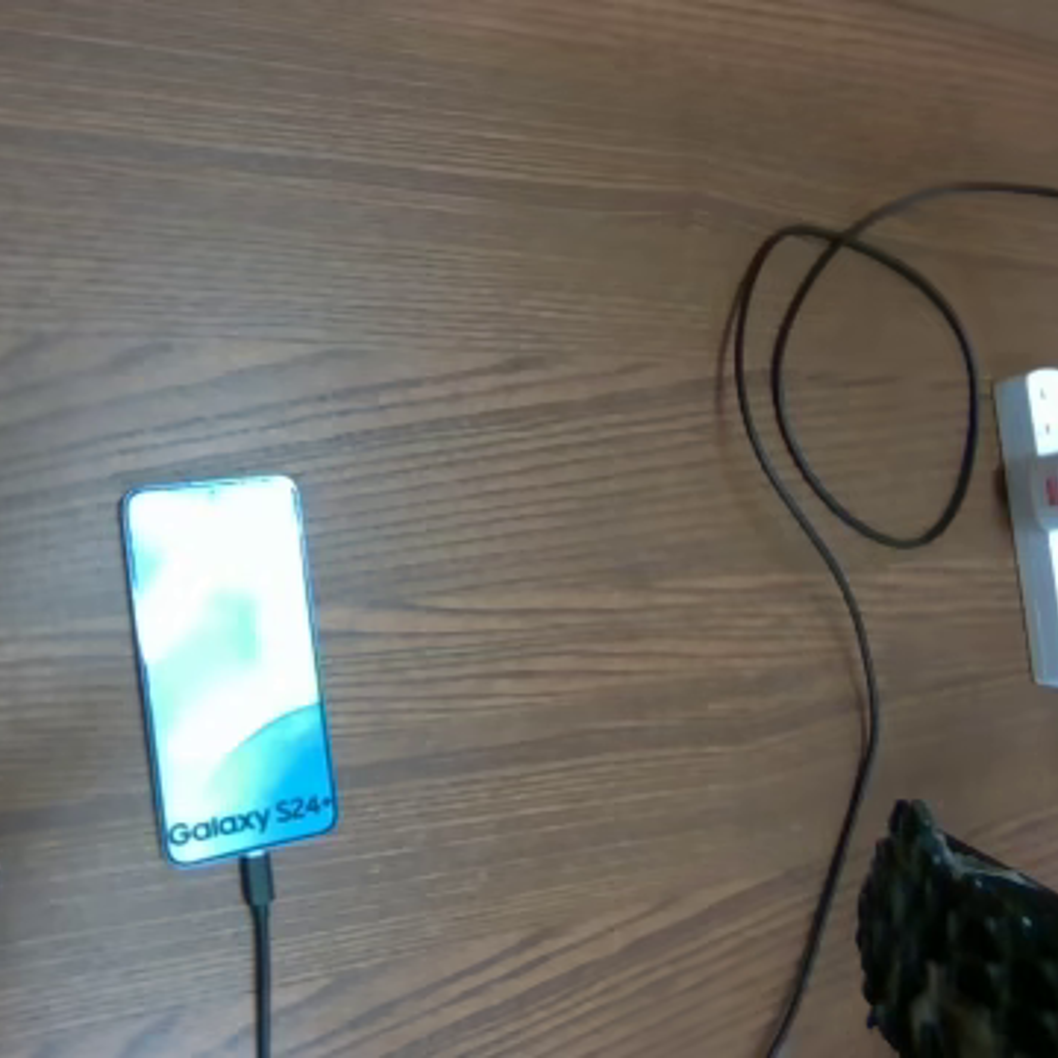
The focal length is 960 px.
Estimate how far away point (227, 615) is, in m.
0.408
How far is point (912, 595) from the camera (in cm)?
58.7
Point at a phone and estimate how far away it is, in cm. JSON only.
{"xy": [213, 530], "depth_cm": 40.8}
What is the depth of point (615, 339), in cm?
51.4
